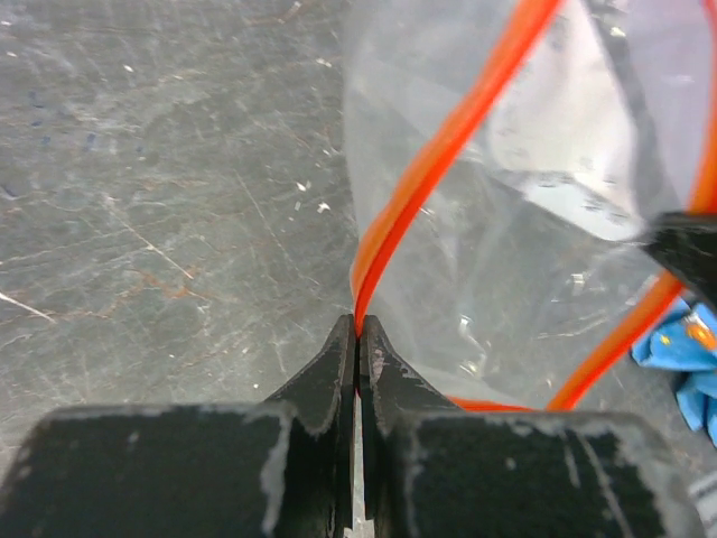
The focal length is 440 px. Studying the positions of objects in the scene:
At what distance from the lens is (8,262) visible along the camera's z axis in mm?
279

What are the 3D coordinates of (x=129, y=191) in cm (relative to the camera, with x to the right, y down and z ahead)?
(-17.2, -5.6, 31.6)

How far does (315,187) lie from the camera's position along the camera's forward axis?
1.227ft

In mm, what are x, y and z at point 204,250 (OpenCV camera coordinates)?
(-121, -13, 327)

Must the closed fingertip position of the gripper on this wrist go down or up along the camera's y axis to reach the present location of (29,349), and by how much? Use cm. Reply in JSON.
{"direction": "down", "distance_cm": 3.2}

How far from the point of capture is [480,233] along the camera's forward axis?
1.433 feet

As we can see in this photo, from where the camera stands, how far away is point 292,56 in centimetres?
39.3

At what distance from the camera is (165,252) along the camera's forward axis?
316 millimetres

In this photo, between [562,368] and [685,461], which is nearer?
[562,368]

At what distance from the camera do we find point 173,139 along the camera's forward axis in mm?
336

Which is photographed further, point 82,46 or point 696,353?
point 696,353

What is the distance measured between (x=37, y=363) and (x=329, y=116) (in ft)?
0.95

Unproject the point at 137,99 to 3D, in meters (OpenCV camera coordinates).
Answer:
(-0.175, -0.130, 0.332)

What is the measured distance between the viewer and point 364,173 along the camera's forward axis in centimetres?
40.3

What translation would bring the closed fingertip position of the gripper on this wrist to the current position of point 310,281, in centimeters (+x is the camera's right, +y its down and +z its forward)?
(-4.2, -0.8, 20.5)

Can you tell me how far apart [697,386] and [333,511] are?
55.6cm

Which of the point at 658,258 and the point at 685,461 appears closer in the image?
the point at 658,258

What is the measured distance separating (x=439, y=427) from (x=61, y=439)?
28mm

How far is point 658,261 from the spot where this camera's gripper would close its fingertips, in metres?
0.12

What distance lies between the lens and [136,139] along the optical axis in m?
0.33

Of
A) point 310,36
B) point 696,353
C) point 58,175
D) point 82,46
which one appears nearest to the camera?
point 58,175

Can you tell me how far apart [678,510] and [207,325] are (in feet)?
1.05

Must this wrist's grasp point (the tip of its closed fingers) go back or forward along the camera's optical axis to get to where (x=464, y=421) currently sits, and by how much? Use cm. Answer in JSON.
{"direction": "back", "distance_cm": 11.6}

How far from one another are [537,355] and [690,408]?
21.6cm

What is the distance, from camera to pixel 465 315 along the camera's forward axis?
419 mm

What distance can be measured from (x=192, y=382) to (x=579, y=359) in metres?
0.37

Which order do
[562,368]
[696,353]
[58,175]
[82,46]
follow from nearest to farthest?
[58,175], [82,46], [562,368], [696,353]
